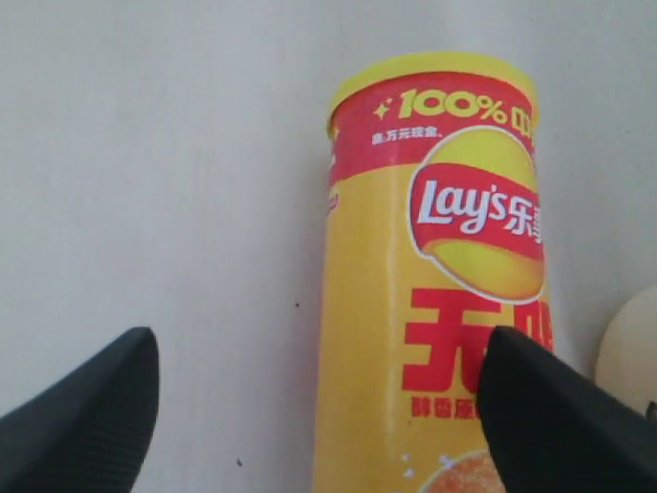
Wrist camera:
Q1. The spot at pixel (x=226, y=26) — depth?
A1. 21 centimeters.

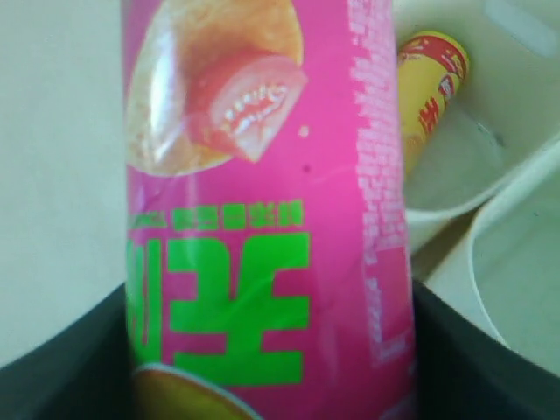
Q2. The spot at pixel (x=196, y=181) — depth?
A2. 7 centimeters.

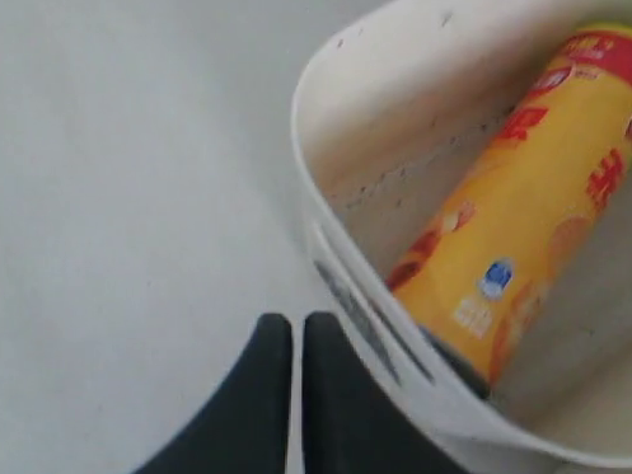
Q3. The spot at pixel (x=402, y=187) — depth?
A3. 34 centimeters.

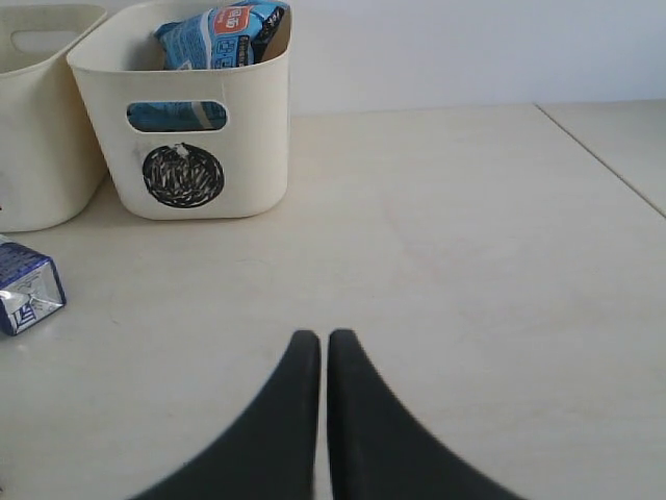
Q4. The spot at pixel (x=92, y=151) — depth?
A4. 48 centimeters.

